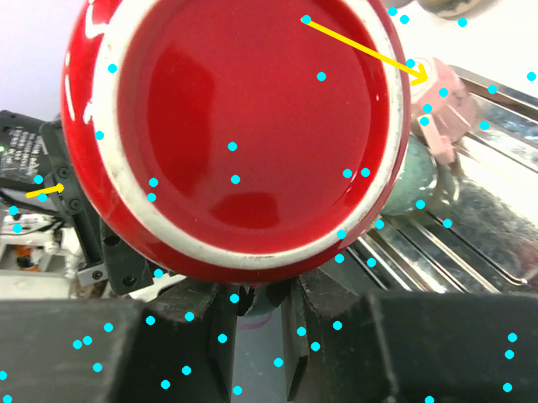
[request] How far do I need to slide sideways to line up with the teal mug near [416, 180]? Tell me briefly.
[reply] The TCP must translate sideways to align with the teal mug near [416, 180], by 17.5cm right.
